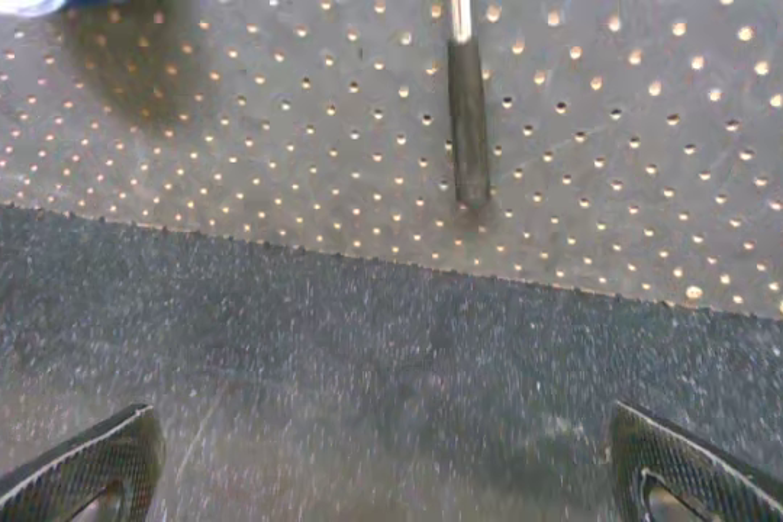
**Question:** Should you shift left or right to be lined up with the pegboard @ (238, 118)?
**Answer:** left

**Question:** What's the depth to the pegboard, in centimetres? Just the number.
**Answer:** 27.0

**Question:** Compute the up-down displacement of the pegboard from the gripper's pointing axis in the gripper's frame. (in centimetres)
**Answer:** up: 2.0

